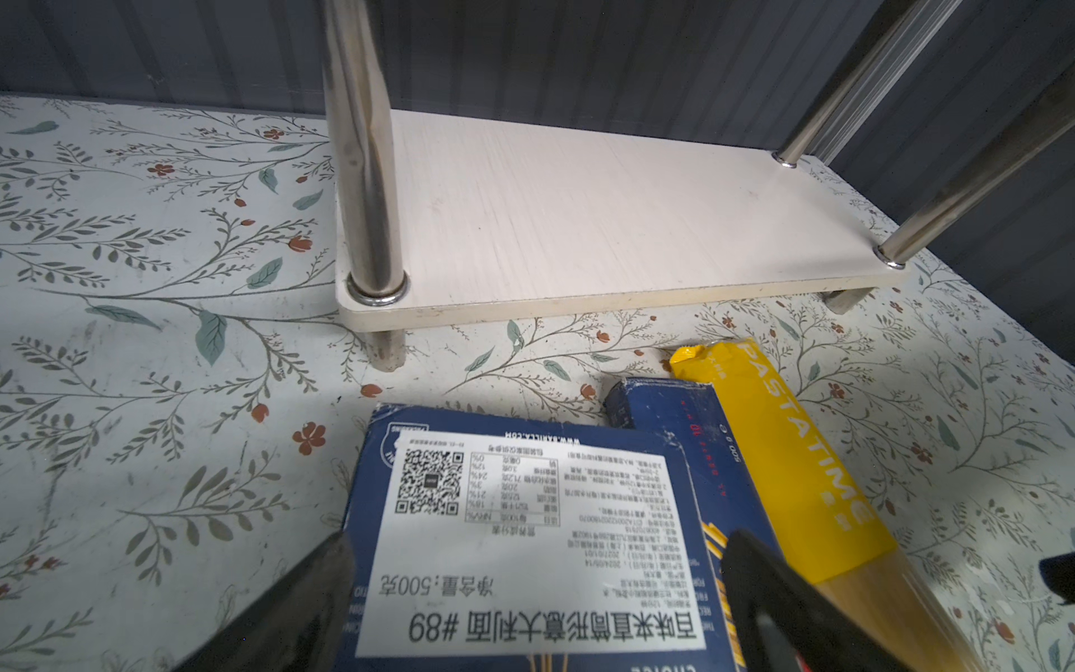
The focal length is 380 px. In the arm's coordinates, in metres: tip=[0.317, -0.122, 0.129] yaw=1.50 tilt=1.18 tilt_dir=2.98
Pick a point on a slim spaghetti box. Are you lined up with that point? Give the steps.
Slim spaghetti box: pixel (524, 530)
Going straight down, the gripper lands at: (508, 586)
Offset right in the picture ≈ 0.005 m
Offset up in the picture ≈ 0.016 m
Picture right, in the arm's axes = (cos(yaw), sin(yaw)) = (cos(1.50), sin(1.50)) = (0.071, 0.997)
Picture up, in the arm's axes = (-sin(yaw), cos(yaw)) = (-0.997, 0.071)
Move = offset right × picture right + offset up × picture up = 0.005 × (0.071, 0.997) + 0.016 × (-0.997, 0.071) = (-0.016, 0.006) m
Goal = tip + move = (0.317, -0.122) + (-0.016, 0.006) = (0.301, -0.116) m
Distance to move = √((-0.016)² + 0.006²) = 0.017 m
Lined up (within 0.02 m)? 0.017 < 0.02, so yes
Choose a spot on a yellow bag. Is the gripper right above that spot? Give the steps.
Yellow bag: pixel (830, 530)
Going straight down, the gripper lands at: (508, 586)
Offset right in the picture ≈ 0.203 m
Offset up in the picture ≈ 0.040 m
Picture right, in the arm's axes = (cos(yaw), sin(yaw)) = (cos(1.50), sin(1.50)) = (0.071, 0.997)
Picture up, in the arm's axes = (-sin(yaw), cos(yaw)) = (-0.997, 0.071)
Move = offset right × picture right + offset up × picture up = 0.203 × (0.071, 0.997) + 0.040 × (-0.997, 0.071) = (-0.025, 0.205) m
Goal = tip + move = (0.317, -0.122) + (-0.025, 0.205) = (0.292, 0.083) m
Distance to move = √((-0.025)² + 0.205²) = 0.207 m
Lined up (within 0.02 m)? 0.207 ≥ 0.02, so no
